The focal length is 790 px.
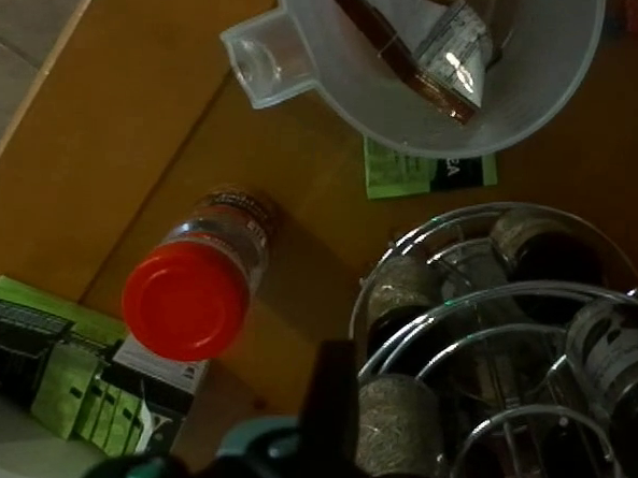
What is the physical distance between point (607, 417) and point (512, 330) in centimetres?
6.6

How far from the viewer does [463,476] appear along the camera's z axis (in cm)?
32.0

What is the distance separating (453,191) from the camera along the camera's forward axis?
0.472m

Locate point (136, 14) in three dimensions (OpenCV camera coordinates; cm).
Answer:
(-9.9, -12.4, 45.8)

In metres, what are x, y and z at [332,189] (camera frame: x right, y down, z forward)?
(0.009, -0.030, 0.479)

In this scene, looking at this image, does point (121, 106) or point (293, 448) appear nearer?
point (293, 448)

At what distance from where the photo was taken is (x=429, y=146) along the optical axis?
34.3 centimetres

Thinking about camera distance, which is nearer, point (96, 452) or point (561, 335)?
point (561, 335)

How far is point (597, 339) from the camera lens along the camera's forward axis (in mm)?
301

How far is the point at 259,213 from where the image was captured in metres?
0.449

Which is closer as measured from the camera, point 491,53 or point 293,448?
point 293,448

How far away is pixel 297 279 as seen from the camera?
49.9cm

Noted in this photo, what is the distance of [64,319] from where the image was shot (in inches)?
19.04

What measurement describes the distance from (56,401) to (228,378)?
0.335ft

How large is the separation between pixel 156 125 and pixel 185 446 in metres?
0.216

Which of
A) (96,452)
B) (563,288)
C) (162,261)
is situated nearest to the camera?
(563,288)

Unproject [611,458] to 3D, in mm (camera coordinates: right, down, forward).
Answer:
(121, 91, 313)

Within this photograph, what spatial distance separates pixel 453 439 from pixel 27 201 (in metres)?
0.301

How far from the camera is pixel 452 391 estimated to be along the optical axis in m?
0.353

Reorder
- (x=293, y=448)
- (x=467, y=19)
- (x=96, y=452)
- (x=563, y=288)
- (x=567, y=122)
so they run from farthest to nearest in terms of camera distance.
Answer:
(x=96, y=452) → (x=567, y=122) → (x=467, y=19) → (x=563, y=288) → (x=293, y=448)

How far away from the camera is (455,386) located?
0.355 m

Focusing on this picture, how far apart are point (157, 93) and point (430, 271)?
18.6 centimetres

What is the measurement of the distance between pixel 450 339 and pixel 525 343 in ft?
0.128
